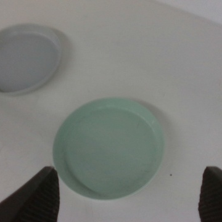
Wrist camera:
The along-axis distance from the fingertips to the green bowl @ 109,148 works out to 31.8cm.
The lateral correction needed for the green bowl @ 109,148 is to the left.
